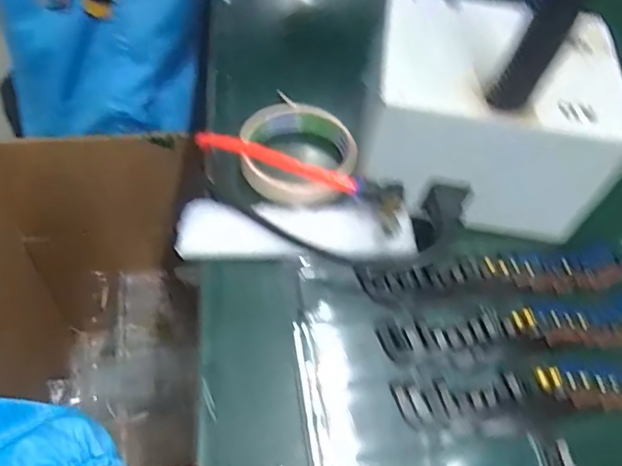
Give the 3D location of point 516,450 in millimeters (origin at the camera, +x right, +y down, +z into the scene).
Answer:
(117, 124, 314)

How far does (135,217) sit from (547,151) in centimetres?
62.6

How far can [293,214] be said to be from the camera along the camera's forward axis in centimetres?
38.6

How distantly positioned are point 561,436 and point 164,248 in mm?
680

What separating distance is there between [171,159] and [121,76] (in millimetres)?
121

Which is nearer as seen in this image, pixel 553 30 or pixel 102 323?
pixel 553 30

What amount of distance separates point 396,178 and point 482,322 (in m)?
0.111

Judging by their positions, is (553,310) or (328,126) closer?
(553,310)

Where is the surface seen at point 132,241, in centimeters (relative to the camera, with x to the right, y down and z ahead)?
(-28.3, 1.4, 85.5)

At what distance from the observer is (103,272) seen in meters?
0.901

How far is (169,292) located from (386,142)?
651mm

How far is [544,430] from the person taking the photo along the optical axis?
32.2 centimetres

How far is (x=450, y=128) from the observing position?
1.085ft

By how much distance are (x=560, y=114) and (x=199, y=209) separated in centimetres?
24.0

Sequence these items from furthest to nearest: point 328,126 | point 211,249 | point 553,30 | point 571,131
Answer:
point 328,126
point 211,249
point 571,131
point 553,30

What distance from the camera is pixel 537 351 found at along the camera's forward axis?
1.149ft

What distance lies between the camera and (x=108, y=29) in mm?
585

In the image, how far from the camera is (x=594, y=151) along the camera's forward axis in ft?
1.098

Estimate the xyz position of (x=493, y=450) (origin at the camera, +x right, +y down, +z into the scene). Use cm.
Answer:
(10.4, 12.4, 31.3)

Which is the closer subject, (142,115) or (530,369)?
(530,369)

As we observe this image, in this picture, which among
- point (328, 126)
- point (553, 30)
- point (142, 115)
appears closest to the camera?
point (553, 30)

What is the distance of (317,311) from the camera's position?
1.165ft

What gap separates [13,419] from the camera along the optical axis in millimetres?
303
